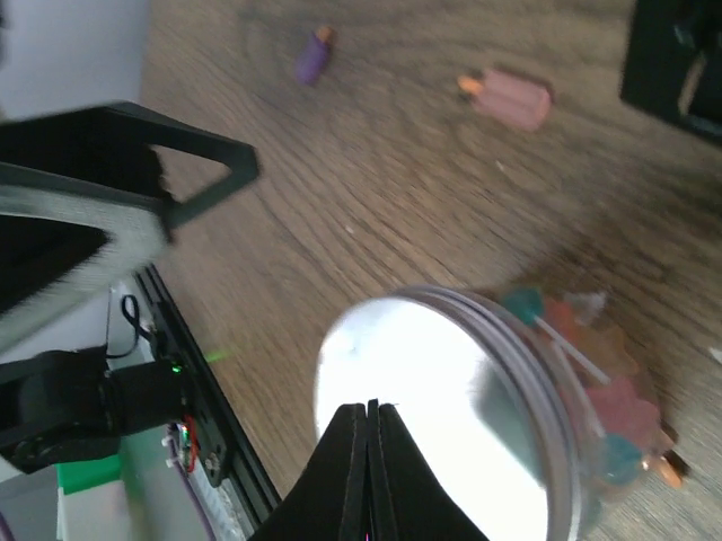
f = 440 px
- Which of the surface at (x=519, y=453) and the surface at (x=617, y=197) is the camera farther from?
- the surface at (x=617, y=197)
- What distance is there between the surface at (x=535, y=133) and the surface at (x=508, y=185)?
- around 2.0cm
- Verify: the surface at (x=535, y=133) has smaller depth from the camera than the surface at (x=572, y=478).
- no
- What's the extra depth of the surface at (x=508, y=185) beyond the surface at (x=337, y=366)?
- around 2.9cm
- how far away is the surface at (x=173, y=175) from the camera in this shot
- around 42.8cm
- Could you work out the distance between the surface at (x=617, y=197) and the surface at (x=519, y=453)?
- around 9.2cm
- Give the 3D distance separating the surface at (x=173, y=175) and the surface at (x=337, y=366).
- around 36.1cm
